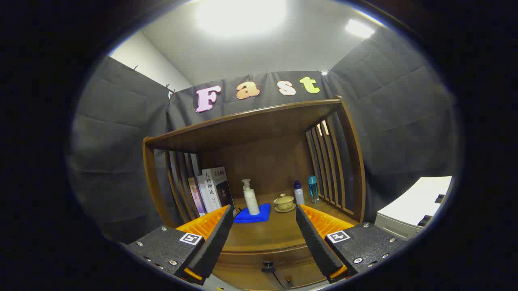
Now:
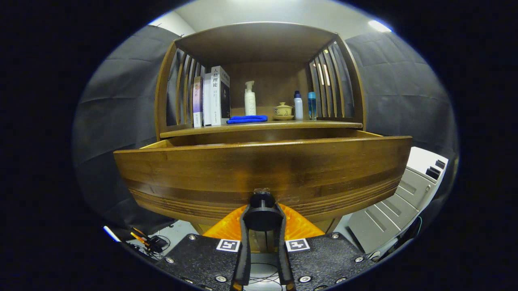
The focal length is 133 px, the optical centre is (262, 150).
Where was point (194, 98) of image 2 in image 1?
[195, 201]
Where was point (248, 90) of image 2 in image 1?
[246, 188]
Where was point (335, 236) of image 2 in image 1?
on the gripper
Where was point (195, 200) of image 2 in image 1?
out of view
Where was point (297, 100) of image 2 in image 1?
[297, 191]
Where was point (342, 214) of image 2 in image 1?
out of view
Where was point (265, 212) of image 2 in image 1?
on the gripper
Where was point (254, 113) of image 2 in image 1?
[256, 210]
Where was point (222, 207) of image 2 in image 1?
out of view
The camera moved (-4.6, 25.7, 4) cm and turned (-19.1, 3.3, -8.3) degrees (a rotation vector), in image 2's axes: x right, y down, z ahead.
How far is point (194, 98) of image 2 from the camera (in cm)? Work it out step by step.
Match in image 1: (195, 201)
Lens distortion: too large to triangulate
Estimated depth ≈ 41.8 cm
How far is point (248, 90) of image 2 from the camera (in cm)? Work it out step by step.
Match in image 1: (246, 188)
Lens distortion: too large to triangulate
Estimated depth ≈ 47.5 cm
